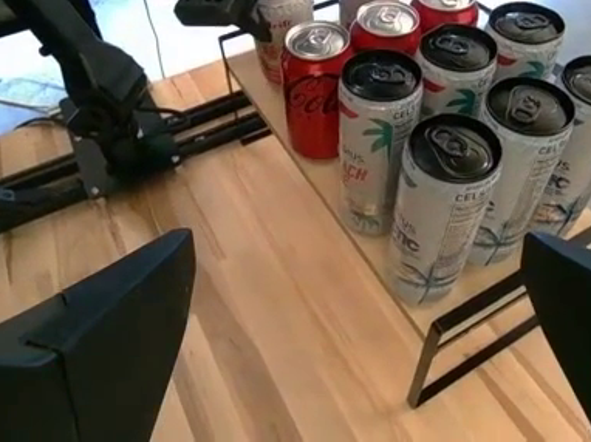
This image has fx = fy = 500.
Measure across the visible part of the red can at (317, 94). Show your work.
Actual span: about 12.6 cm
Edge pixels: (317, 22), (317, 158)
Span in the image = 158 - 22 = 136 px
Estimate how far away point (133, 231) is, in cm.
61.9
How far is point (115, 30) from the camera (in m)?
2.323
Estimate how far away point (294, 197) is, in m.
0.649
